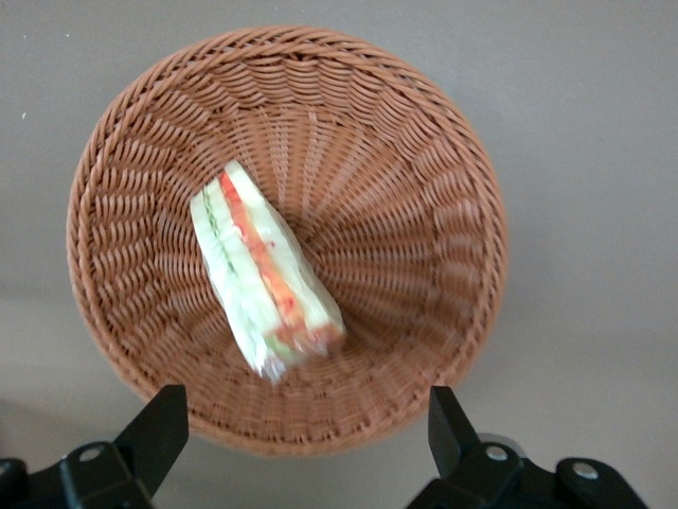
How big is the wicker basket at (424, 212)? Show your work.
Physical size ≈ 29.1 cm
Edges: (67, 240), (505, 240)
Apparent size = 505 − 67 = 438 px
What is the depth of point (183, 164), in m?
0.303
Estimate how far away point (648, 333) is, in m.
0.335
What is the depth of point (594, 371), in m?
0.344
